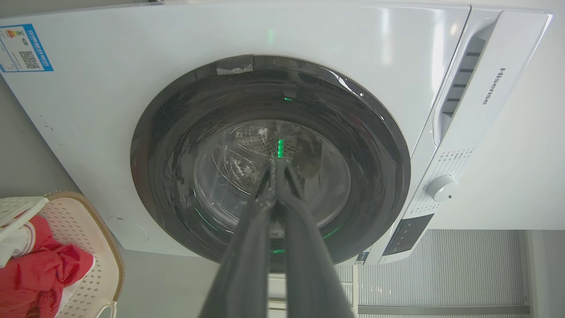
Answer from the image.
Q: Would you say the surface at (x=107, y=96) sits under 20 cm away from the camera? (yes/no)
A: no
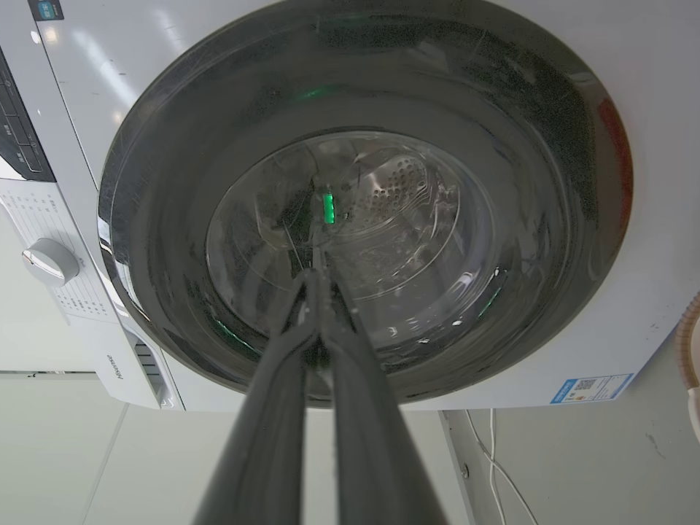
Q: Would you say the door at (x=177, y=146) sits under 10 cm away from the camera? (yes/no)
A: no
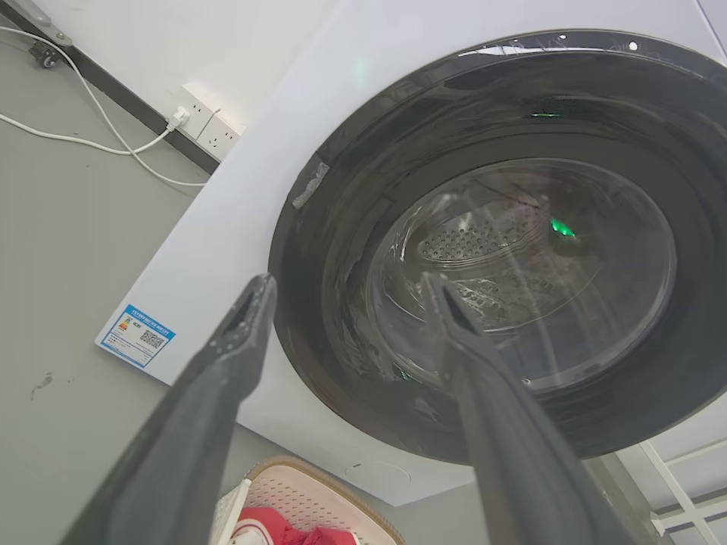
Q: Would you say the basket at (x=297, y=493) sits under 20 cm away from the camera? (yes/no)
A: no
